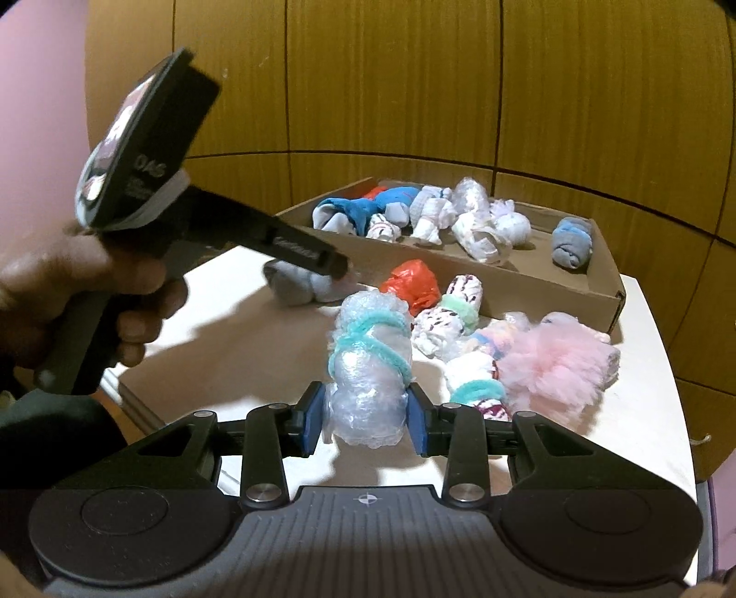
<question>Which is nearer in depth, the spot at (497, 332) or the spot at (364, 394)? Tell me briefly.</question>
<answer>Looks like the spot at (364, 394).</answer>
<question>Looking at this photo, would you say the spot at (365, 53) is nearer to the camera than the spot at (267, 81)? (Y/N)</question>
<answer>Y</answer>
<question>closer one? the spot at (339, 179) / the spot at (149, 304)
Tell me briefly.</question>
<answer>The spot at (149, 304), by the look of it.</answer>
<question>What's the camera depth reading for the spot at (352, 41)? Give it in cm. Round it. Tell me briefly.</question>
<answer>38 cm.</answer>
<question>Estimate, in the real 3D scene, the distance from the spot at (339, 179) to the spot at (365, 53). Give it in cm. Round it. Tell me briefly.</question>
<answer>Approximately 21 cm.</answer>
